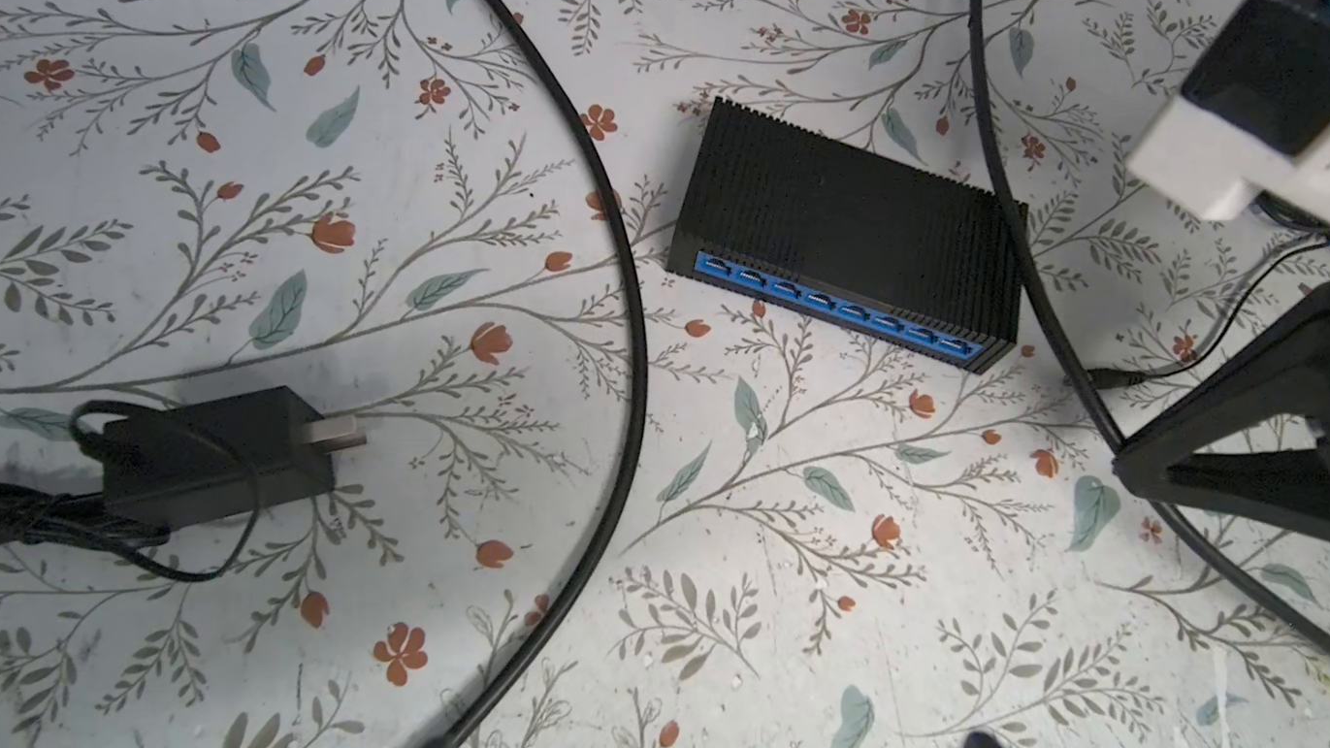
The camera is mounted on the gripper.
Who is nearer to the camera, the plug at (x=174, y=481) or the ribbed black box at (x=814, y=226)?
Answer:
Going with the plug.
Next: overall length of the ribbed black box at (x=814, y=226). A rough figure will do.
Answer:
It's about 14 centimetres long.
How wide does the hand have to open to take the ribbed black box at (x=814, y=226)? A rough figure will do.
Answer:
It's about 7 centimetres across.
